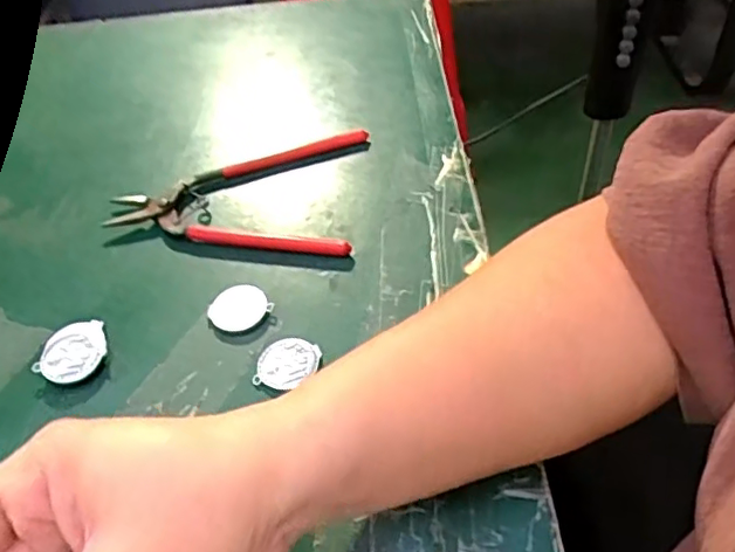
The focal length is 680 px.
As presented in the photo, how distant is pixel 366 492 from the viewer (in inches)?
9.25

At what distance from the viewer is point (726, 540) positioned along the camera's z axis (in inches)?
8.30

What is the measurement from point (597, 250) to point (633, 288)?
0.070ft

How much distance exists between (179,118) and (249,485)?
1.142 feet

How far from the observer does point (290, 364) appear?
1.085 ft

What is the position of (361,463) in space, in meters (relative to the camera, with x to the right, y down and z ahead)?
(-0.002, 0.063, 0.227)

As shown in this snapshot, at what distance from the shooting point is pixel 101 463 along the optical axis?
20.1 cm

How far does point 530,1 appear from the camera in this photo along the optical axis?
1843mm

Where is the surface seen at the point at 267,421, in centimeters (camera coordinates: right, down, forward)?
(-3.3, 4.8, 22.3)

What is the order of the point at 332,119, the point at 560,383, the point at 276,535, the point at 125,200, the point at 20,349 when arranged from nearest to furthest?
the point at 276,535 < the point at 560,383 < the point at 20,349 < the point at 125,200 < the point at 332,119

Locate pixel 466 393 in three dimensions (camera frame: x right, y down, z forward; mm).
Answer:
(35, 42, 244)

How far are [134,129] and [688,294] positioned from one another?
386mm

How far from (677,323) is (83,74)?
19.30 inches

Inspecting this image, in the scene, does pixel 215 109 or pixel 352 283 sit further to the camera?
pixel 215 109

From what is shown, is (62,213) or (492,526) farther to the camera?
(62,213)

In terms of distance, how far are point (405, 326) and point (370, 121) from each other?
0.246 meters

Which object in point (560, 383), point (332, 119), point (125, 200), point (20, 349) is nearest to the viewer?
point (560, 383)

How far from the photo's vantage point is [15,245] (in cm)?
41.1

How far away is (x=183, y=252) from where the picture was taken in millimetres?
393

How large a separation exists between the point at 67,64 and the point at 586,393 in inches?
20.12

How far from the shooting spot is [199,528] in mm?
198

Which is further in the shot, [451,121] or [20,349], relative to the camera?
[451,121]

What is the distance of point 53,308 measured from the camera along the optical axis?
0.375m
